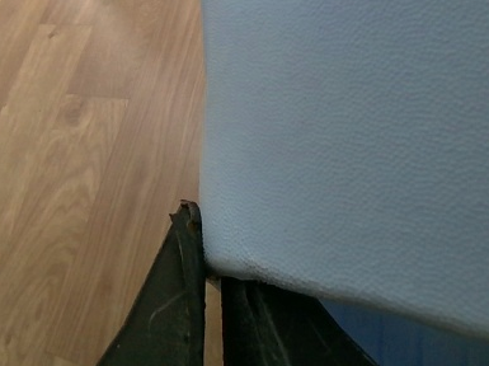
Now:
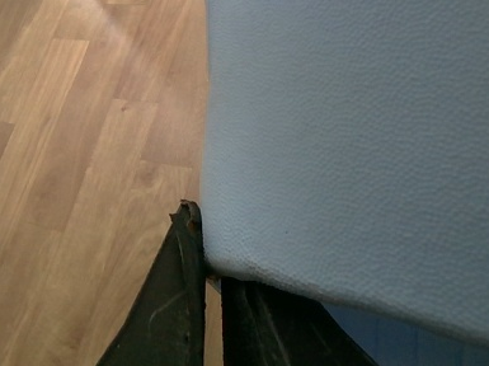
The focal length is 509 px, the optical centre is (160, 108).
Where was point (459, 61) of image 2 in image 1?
moved
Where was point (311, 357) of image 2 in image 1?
on the gripper
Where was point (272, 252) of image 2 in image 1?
on the gripper
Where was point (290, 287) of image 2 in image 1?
on the gripper
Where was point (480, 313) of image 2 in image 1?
on the gripper
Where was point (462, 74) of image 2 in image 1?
moved
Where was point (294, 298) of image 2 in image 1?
on the gripper
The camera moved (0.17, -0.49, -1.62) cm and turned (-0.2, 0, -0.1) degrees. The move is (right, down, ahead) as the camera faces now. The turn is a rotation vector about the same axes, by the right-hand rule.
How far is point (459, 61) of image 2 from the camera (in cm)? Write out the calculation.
In image 1: it moved, so can't triangulate
Estimated depth: about 6.1 cm
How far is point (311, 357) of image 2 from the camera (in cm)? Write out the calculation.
In image 1: it moves with the camera, so can't triangulate
Estimated depth: about 6.0 cm
